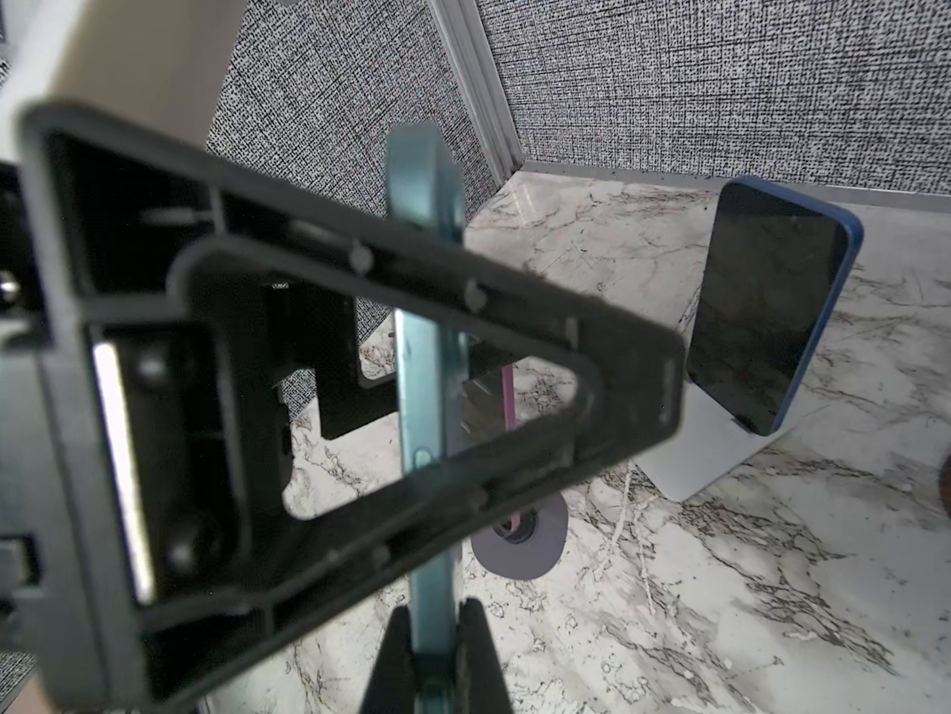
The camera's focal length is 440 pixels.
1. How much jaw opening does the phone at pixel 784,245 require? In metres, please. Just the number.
0.069
